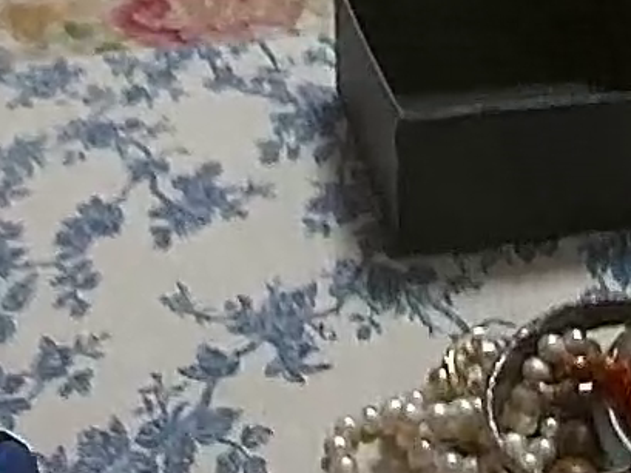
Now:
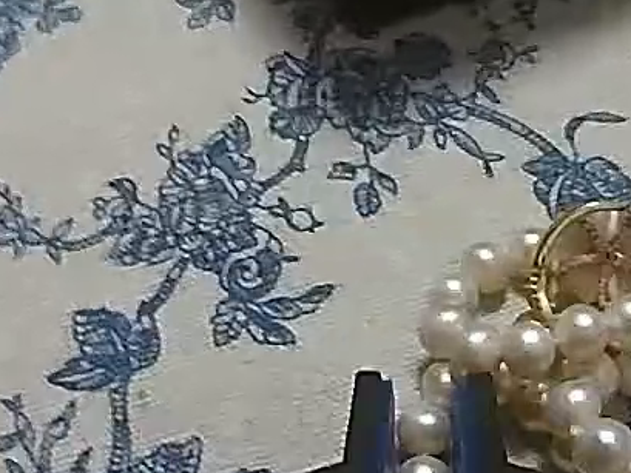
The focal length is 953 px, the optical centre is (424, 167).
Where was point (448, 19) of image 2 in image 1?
[443, 260]
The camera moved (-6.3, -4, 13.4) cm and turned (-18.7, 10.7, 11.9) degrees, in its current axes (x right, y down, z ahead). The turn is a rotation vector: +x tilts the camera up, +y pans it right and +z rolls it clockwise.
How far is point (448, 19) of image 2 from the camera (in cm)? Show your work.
Same point in image 1: (443, 260)
Lens distortion: small
With the camera's turn undone = (443, 260) rotated by (18.7, -10.7, -11.9) degrees = (248, -42)
Shift in x = 248 - 448 = -200 px
Pixels from centre = 248 - 424 = -176 px
Depth = (focal length * move right - pixels from centre * move ahead) / shift = (953 * (-6.3) - (-176) * 13.4) / (-200) = (-6003.9 - (-2358.4)) / (-200) = -3645.5 / (-200) = 18.2 cm
